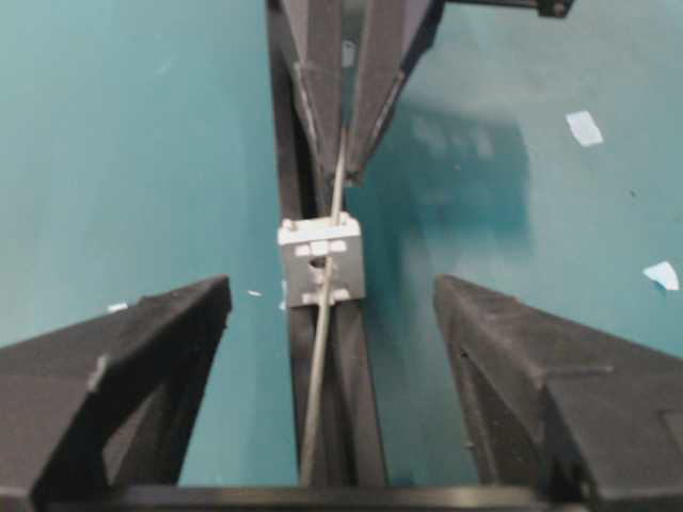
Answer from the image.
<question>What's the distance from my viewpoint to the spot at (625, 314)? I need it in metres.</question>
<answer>The spot at (625, 314) sits about 0.217 metres away.</answer>
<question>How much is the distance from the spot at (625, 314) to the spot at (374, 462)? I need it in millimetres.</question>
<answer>~108 millimetres</answer>
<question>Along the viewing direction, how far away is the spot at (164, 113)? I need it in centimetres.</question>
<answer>It's about 28.9 centimetres away.</answer>
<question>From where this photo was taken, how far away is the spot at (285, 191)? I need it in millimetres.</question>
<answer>Maybe 206 millimetres.</answer>
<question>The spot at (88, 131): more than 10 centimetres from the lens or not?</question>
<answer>yep</answer>
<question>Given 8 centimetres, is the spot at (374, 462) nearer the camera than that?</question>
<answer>nope</answer>
